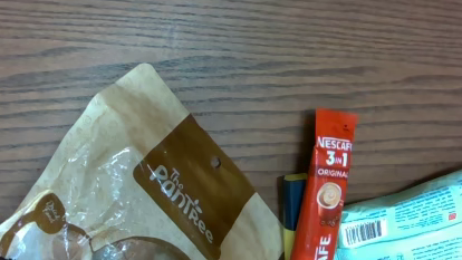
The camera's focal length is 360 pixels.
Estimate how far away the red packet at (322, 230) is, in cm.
22.8
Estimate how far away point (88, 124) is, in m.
0.203
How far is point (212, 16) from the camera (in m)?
0.230
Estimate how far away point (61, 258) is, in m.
0.212
